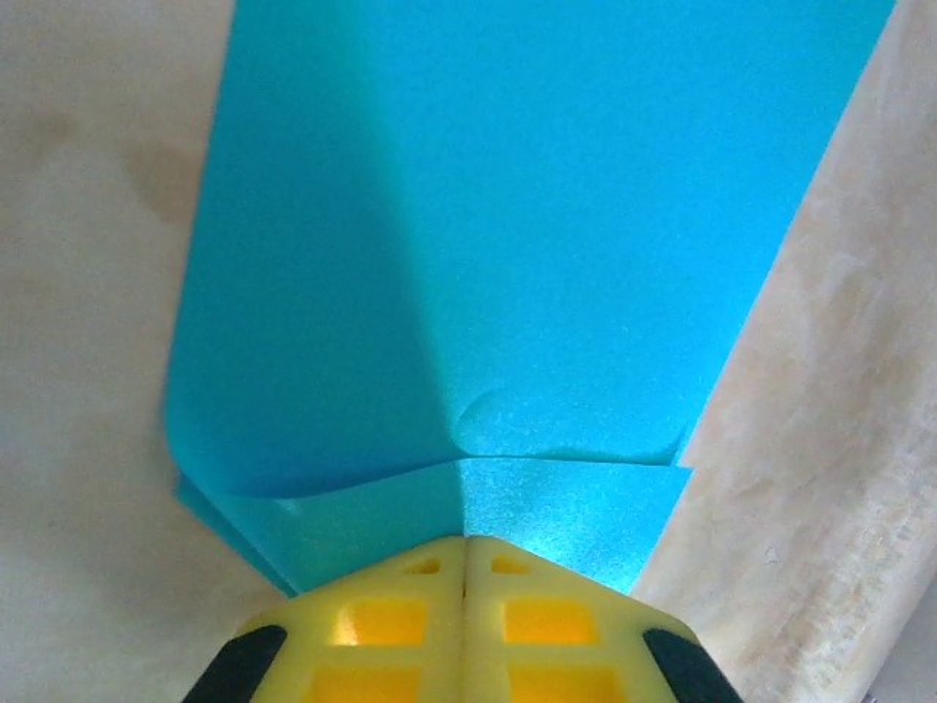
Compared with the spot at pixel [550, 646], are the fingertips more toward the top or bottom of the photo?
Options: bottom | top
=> top
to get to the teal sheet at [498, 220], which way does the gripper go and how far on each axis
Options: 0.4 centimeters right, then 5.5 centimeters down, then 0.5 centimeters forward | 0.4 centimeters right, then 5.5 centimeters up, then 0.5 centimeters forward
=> 0.4 centimeters right, then 5.5 centimeters up, then 0.5 centimeters forward
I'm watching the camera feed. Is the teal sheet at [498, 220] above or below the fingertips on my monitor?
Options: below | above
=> above
